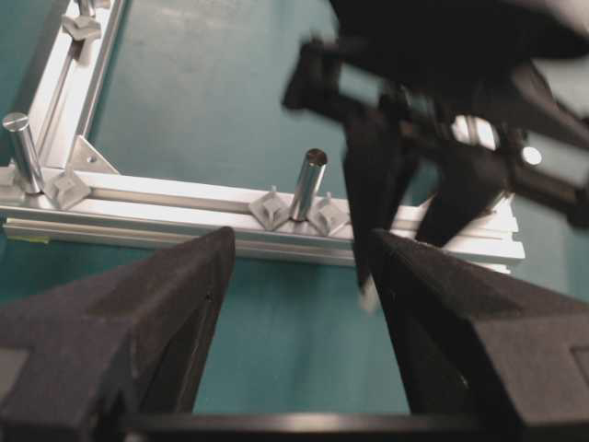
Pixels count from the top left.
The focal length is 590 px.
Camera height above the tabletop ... 30.2 centimetres
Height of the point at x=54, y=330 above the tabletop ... 23.8 centimetres
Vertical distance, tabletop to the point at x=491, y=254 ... 2.4 centimetres
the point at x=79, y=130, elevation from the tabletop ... 1.8 centimetres
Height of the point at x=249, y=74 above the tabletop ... 0.0 centimetres
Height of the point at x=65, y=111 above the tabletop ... 2.0 centimetres
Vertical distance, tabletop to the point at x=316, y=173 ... 7.2 centimetres
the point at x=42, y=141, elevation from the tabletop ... 2.3 centimetres
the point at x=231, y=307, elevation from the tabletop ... 0.0 centimetres
